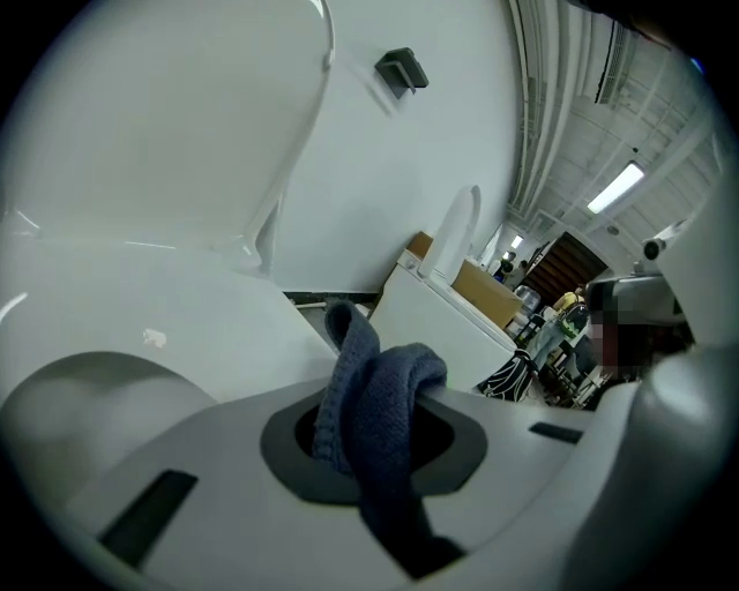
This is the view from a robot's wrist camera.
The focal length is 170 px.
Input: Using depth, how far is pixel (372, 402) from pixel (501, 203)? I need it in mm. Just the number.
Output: 3826
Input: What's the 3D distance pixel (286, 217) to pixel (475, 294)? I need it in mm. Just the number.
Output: 1018
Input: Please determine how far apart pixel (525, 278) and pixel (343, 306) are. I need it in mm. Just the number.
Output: 5285
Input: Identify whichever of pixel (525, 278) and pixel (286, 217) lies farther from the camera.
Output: pixel (525, 278)
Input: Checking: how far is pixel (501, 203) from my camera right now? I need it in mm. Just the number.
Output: 2528
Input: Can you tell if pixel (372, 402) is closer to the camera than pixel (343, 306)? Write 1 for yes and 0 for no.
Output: 1
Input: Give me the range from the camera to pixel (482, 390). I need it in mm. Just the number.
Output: 1030
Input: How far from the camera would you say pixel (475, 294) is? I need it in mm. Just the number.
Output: 929
